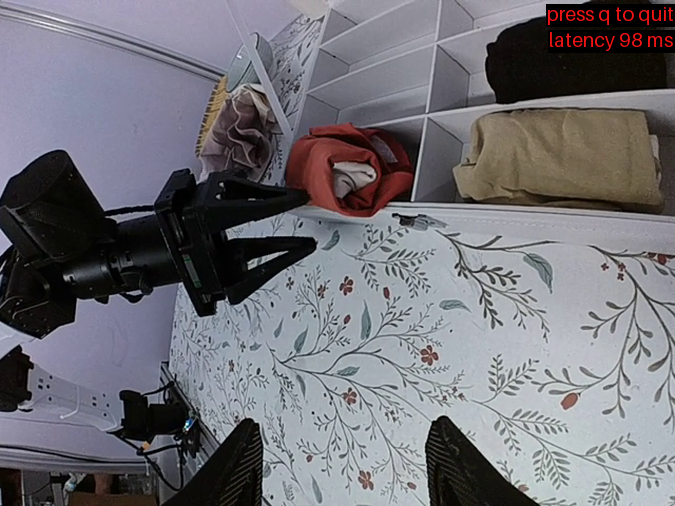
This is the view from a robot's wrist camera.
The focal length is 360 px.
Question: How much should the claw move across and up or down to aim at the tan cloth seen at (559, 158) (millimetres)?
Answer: right by 99 mm, up by 66 mm

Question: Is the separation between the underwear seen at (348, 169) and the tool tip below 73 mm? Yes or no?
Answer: no

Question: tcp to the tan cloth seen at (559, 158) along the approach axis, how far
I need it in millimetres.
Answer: approx. 80 mm

